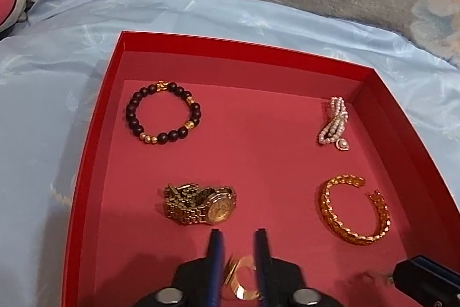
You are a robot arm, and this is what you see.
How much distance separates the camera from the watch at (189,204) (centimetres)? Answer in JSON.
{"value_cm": 17.6}
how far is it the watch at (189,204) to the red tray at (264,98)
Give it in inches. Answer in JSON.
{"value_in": 5.4}
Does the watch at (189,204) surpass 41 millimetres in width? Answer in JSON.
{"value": false}
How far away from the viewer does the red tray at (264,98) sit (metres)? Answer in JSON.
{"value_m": 0.274}
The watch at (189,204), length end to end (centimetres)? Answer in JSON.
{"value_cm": 4.3}
